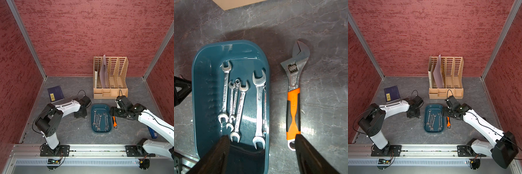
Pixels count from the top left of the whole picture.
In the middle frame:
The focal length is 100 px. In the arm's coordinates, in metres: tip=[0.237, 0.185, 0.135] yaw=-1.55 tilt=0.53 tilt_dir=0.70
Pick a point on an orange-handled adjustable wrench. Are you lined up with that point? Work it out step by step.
Orange-handled adjustable wrench: pixel (294, 96)
Going straight down, the gripper lands at: (281, 107)
Error right in the picture ≈ 0.026 m
Error up in the picture ≈ 0.026 m
Picture right, in the arm's axes = (cos(yaw), sin(yaw)) = (cos(-1.55), sin(-1.55)) = (0.021, -1.000)
Picture up, in the arm's axes = (-sin(yaw), cos(yaw)) = (1.000, 0.021)
Move = error right × picture right + error up × picture up = 0.026 × (0.021, -1.000) + 0.026 × (1.000, 0.021) = (0.027, -0.025) m
Goal = tip + move = (0.237, 0.185) + (0.027, -0.025) = (0.264, 0.160) m
Length of the move = √(0.027² + (-0.025)²) = 0.037 m
Lined up (within 0.02 m)? 0.037 ≥ 0.02, so no
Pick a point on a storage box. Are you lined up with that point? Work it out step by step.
Storage box: pixel (204, 75)
Going straight down, the gripper lands at: (281, 107)
Error right in the picture ≈ -0.171 m
Error up in the picture ≈ 0.065 m
Picture right, in the arm's axes = (cos(yaw), sin(yaw)) = (cos(-1.55), sin(-1.55)) = (0.021, -1.000)
Picture up, in the arm's axes = (-sin(yaw), cos(yaw)) = (1.000, 0.021)
Move = error right × picture right + error up × picture up = -0.171 × (0.021, -1.000) + 0.065 × (1.000, 0.021) = (0.061, 0.172) m
Goal = tip + move = (0.237, 0.185) + (0.061, 0.172) = (0.298, 0.357) m
Length of the move = √(0.061² + 0.172²) = 0.182 m
Lined up (within 0.02 m)? 0.182 ≥ 0.02, so no
